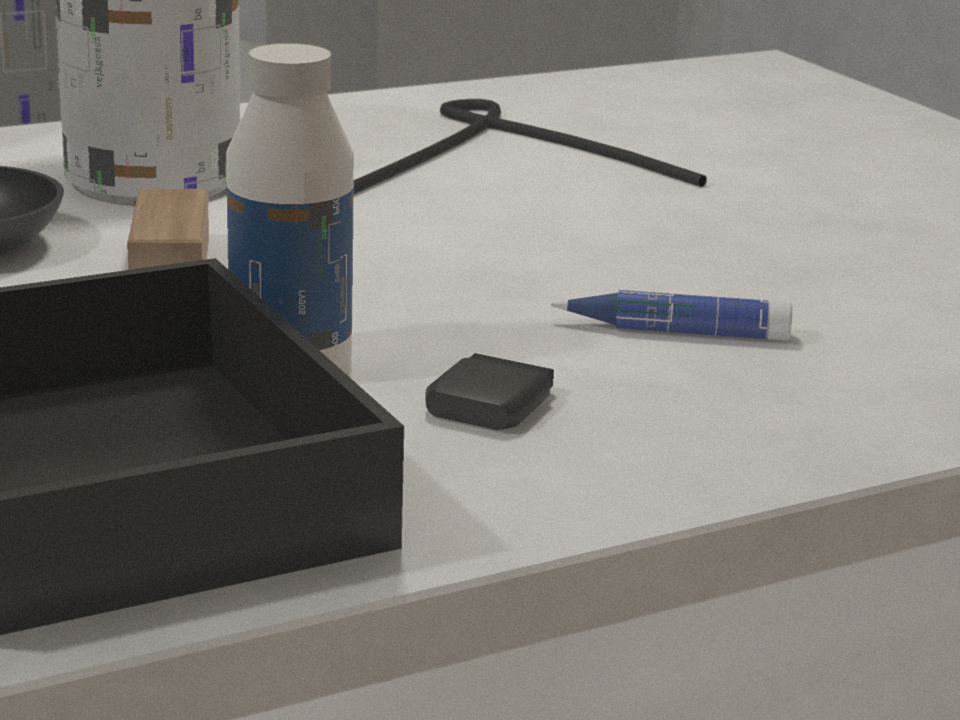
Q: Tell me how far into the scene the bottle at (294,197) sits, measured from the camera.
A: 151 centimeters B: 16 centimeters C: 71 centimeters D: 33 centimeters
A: C
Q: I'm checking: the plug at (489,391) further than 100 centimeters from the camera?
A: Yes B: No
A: B
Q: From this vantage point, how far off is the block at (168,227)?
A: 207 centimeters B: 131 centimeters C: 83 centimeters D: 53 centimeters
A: C
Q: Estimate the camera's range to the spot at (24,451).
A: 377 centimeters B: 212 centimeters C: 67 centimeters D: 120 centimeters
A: C
